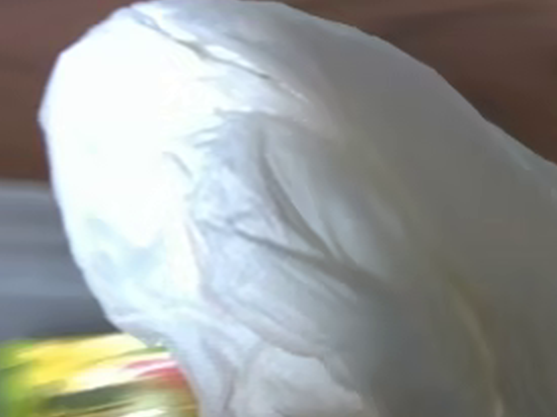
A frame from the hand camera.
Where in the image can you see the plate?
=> This image doesn't seem to have a plate in it.
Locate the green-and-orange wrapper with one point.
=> x=88, y=397
